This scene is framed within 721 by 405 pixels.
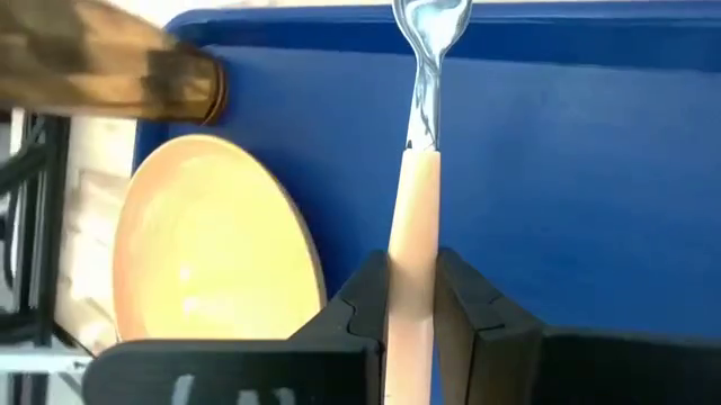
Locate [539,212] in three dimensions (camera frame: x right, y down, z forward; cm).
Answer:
(9.4, 0.3, 19.9)

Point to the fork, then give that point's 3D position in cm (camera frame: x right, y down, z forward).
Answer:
[419, 134], at (1.6, -2.1, 10.6)

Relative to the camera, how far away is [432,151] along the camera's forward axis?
0.105m

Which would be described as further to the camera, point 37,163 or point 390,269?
point 37,163

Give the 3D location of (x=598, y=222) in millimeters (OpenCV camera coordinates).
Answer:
(119, 8, 185)

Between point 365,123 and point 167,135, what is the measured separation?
214 mm

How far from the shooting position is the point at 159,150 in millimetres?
298

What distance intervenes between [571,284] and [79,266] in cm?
54.9

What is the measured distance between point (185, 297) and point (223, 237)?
8.2 centimetres

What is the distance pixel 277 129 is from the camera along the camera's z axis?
28.7 cm

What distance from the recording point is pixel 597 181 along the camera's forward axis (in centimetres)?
18.5

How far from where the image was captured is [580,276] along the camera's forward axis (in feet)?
0.623

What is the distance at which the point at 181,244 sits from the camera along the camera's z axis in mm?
342

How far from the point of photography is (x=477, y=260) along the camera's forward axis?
21.6cm

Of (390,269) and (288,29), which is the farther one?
(288,29)

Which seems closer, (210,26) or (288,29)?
(288,29)

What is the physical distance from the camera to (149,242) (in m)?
0.347

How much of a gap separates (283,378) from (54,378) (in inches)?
27.17
